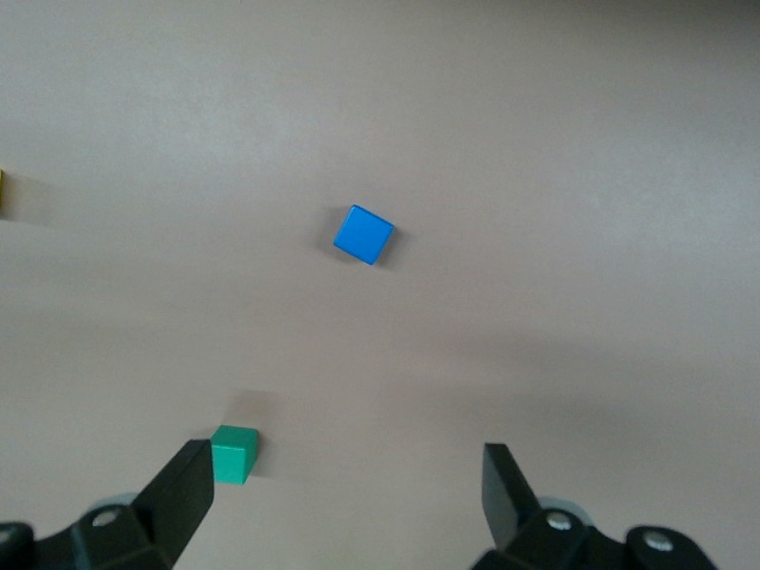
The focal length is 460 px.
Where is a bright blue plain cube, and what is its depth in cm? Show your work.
Pixel: (362, 236)
Opposite edges: (343, 224), (384, 246)
Size in the image = sqrt((384 - 343)**2 + (246 - 224)**2) = 47 px
True size ~ 5.0 cm
Depth = focal length * true size / size in the image = 460 * 5.0 / 47 = 48.9 cm
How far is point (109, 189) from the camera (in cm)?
53.8
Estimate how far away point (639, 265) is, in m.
0.55
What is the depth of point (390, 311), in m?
0.56
